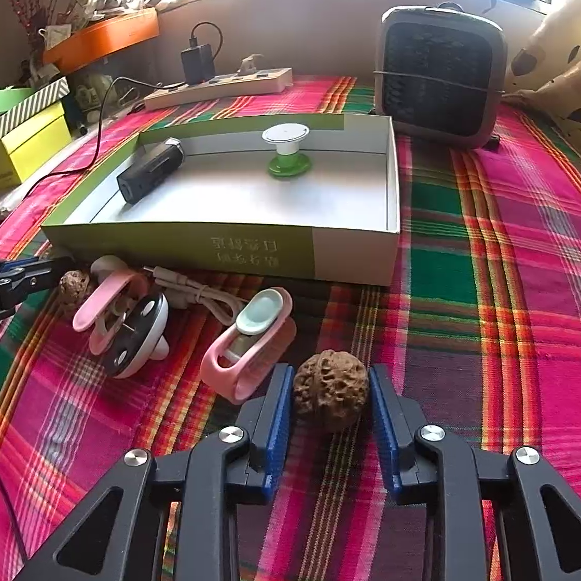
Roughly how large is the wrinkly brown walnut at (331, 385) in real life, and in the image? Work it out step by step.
True size ≈ 2.7 cm
Edge pixels: (312, 420), (350, 354)
Size in the image = √((350 - 312)² + (420 - 354)²) = 76 px
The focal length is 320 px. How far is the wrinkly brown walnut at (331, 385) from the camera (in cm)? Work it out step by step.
Depth = focal length · true size / size in the image = 320 · 2.7 / 76 = 11.4 cm
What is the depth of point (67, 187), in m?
0.274
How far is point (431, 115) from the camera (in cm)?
24.2
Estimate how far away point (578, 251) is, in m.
0.176
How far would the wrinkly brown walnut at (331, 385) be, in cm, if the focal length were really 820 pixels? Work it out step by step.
Depth = focal length · true size / size in the image = 820 · 2.7 / 76 = 29.1 cm
